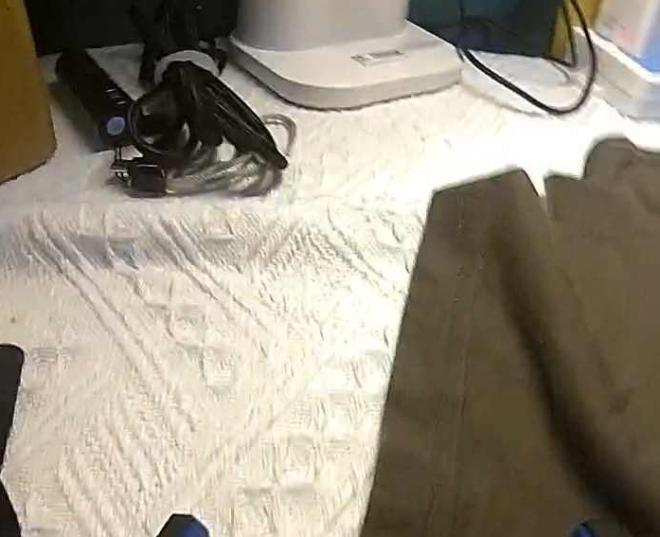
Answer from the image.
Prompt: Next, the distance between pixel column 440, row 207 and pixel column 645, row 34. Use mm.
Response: 195

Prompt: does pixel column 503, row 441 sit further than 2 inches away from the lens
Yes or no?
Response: Yes

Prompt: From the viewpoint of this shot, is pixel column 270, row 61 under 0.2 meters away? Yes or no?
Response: No

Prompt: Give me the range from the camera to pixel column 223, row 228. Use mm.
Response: 178

